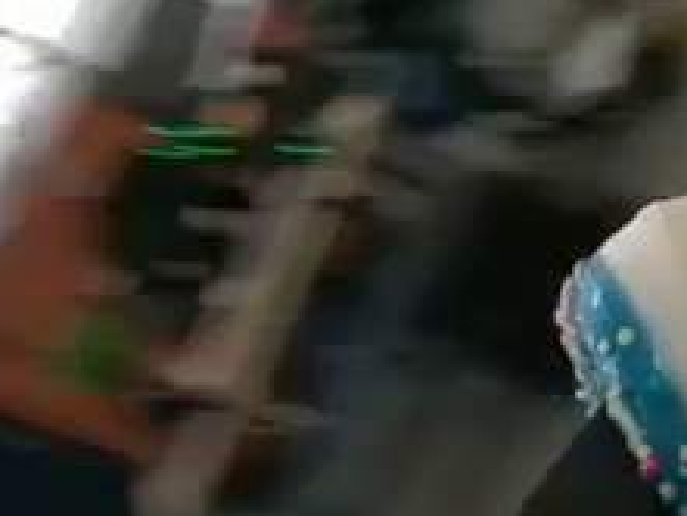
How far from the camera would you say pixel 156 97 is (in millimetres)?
3149

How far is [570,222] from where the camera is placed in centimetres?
296.2

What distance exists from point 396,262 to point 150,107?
0.83 metres

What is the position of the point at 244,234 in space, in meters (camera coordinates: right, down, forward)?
(-0.274, -0.068, 3.144)

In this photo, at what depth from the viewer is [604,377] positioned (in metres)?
0.09

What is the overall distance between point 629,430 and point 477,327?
116.90 inches

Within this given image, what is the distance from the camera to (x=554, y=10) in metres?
3.04

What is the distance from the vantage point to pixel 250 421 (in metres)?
3.19

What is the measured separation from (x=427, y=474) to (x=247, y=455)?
540mm

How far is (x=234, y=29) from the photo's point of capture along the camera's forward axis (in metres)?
3.12

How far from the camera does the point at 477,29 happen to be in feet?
10.05

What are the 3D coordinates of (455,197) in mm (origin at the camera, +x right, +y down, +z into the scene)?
(336, -181, 3024)

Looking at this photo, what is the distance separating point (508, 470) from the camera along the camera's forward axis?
10.228 feet

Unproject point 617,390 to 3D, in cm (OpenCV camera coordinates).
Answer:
(2.3, 1.1, 8.3)

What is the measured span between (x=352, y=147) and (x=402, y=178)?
172mm

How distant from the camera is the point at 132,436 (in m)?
3.21

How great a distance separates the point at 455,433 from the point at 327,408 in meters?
0.39

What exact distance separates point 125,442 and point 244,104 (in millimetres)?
1058
